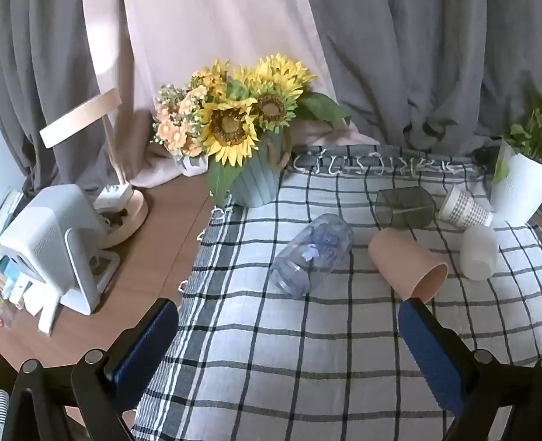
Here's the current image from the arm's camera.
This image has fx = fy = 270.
Check which of the sunflower vase near (256, 185) and the white cup near (479, 253) is farther from the camera.
the sunflower vase
farther from camera: the pink cup near (407, 265) than the spot at pixel (324, 245)? Yes or no?
no
From where the camera is, is the checked cloth near (291, 364) the more distant one compared to the checked paper cup near (463, 208)? Yes or no?
no
Looking at this photo, what's the depth of the spot at pixel (82, 119) in inches? No need to be exact.
14 inches
Which of the two, the spot at pixel (243, 323) or the spot at pixel (397, 212), is further from the camera?
the spot at pixel (397, 212)
Depth of the spot at pixel (175, 172) minus depth of the spot at pixel (154, 24) in inches? No need to be exact.
11 inches
How far from the white cup near (479, 253) is the pink cup near (407, 265) in inches? No need to be exact.
5 inches
